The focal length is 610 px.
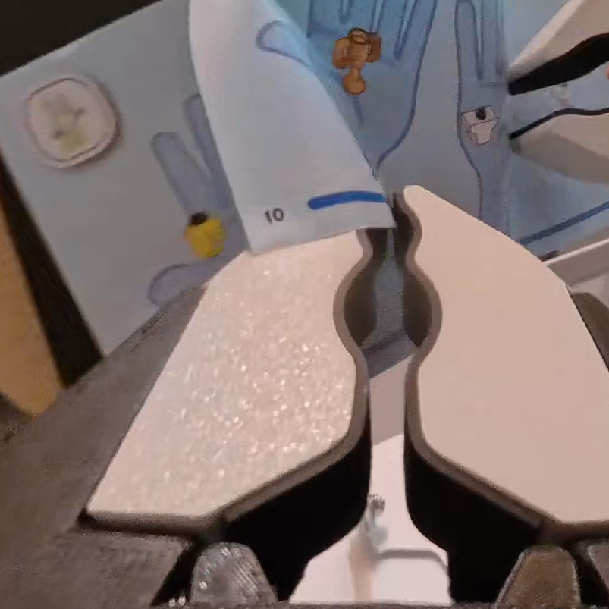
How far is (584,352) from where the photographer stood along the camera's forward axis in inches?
3.17

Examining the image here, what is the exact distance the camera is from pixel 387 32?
135 mm

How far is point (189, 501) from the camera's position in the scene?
70mm

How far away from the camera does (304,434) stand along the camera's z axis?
0.246ft

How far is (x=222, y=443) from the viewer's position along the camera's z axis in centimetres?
7.5

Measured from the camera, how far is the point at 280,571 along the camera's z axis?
7.7 centimetres

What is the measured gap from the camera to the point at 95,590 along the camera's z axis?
0.209 feet
